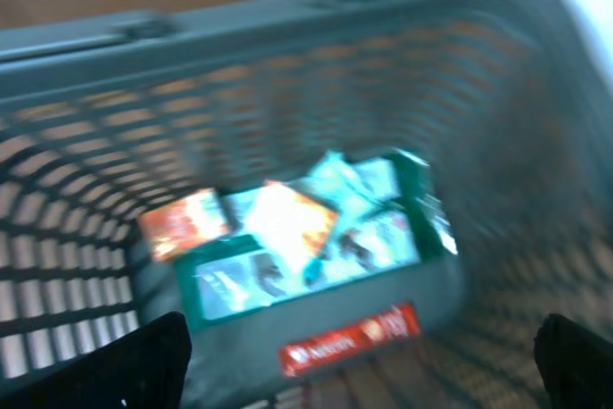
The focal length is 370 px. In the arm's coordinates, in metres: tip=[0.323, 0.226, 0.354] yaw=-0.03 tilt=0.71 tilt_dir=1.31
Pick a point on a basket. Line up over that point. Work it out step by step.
Basket: pixel (336, 91)
Going straight down, the gripper lands at: (302, 303)
Error right in the picture ≈ 0.014 m
Error up in the picture ≈ 0.175 m
Picture right, in the arm's axes = (cos(yaw), sin(yaw)) = (cos(-0.03), sin(-0.03)) = (1.000, -0.030)
Picture up, in the arm's axes = (-sin(yaw), cos(yaw)) = (0.030, 1.000)
Move = error right × picture right + error up × picture up = 0.014 × (1.000, -0.030) + 0.175 × (0.030, 1.000) = (0.019, 0.175) m
New position = tip + move = (0.323, 0.226) + (0.019, 0.175) = (0.342, 0.401) m
Length of the move = √(0.019² + 0.175²) = 0.176 m
Lined up to begin with (within 0.02 m)? 0.176 ≥ 0.02, so no
